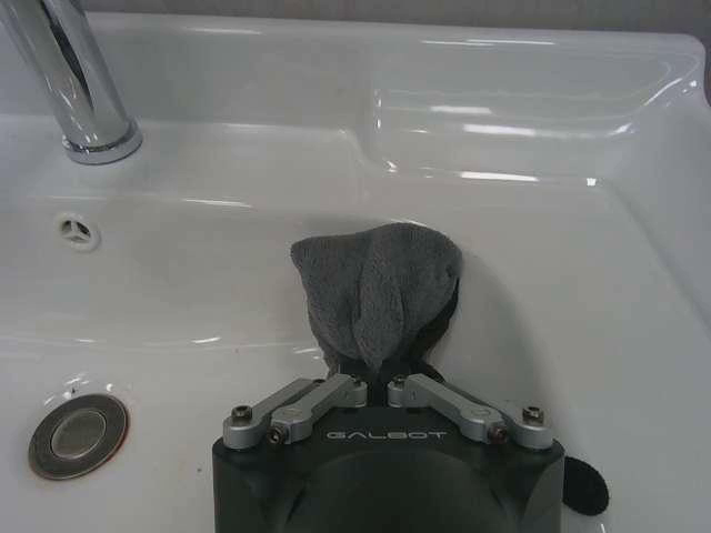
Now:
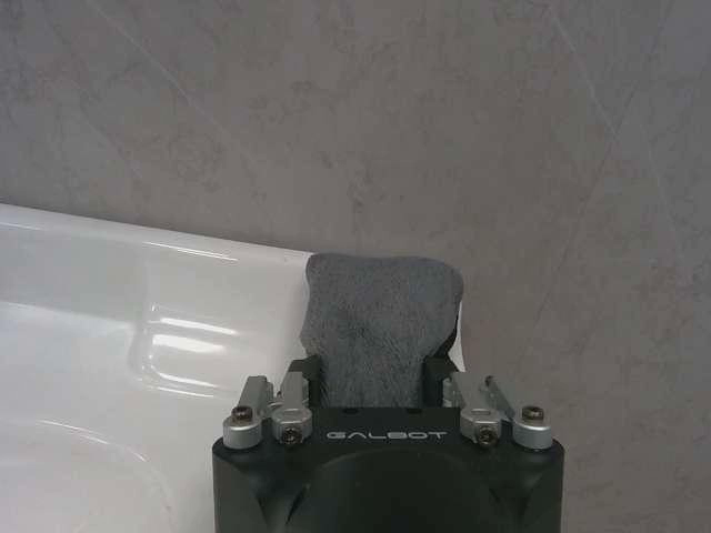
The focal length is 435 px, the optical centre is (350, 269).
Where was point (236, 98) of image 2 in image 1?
out of view
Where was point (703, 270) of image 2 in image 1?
out of view
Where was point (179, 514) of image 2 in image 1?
[491, 263]
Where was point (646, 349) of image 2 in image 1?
out of view
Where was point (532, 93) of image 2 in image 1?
out of view
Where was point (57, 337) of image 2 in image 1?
[290, 148]
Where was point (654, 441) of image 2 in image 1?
out of view
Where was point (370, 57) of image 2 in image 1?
out of view
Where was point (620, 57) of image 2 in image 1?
out of view
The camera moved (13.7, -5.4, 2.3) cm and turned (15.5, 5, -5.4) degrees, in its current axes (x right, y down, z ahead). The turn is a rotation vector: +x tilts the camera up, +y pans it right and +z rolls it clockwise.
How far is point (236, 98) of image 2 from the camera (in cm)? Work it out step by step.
In image 1: out of view, so can't triangulate
Depth by eye: about 27.3 cm
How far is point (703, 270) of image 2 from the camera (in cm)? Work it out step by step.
In image 1: out of view, so can't triangulate
Depth by eye: about 32.2 cm
